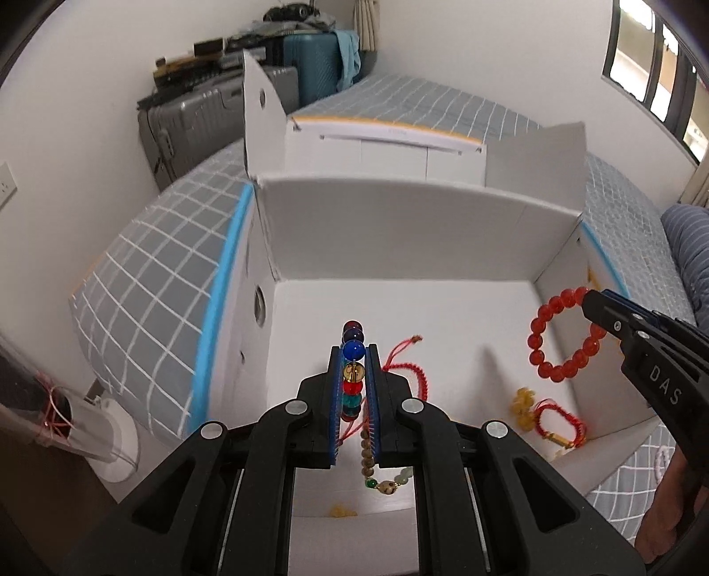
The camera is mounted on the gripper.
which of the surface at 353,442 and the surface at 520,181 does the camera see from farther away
The surface at 520,181.
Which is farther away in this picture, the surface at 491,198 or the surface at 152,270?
The surface at 152,270.
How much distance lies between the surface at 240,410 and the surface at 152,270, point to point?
Around 9.1 inches.
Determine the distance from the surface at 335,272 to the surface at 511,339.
Around 8.0 inches.
